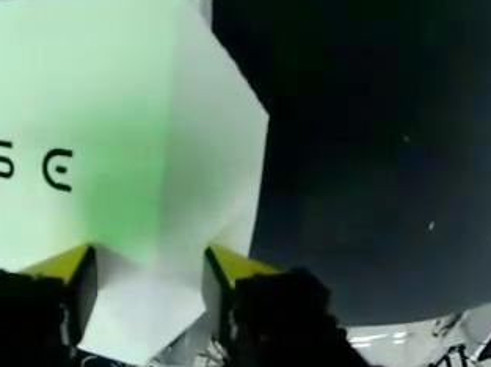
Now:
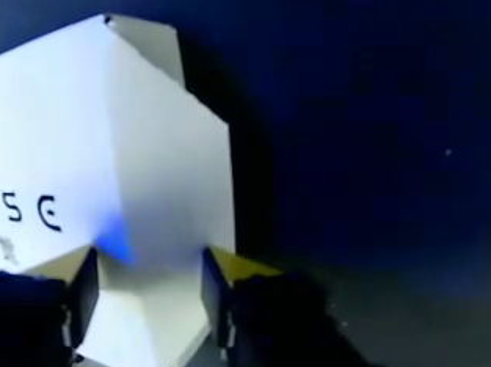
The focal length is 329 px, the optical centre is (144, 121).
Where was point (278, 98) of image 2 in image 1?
[290, 77]
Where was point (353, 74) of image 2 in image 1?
[352, 71]
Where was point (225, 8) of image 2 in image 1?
out of view
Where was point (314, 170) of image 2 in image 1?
[306, 138]
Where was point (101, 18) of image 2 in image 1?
out of view
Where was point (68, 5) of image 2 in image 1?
out of view
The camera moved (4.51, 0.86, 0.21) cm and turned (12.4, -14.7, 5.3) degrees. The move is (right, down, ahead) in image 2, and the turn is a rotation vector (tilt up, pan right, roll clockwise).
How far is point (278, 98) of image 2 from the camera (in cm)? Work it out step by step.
In image 1: (290, 77)
Lens distortion: too large to triangulate
Depth by eye ≈ 11.0 cm
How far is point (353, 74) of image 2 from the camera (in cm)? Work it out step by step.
In image 1: (352, 71)
Lens distortion: too large to triangulate
Depth by eye ≈ 9.4 cm
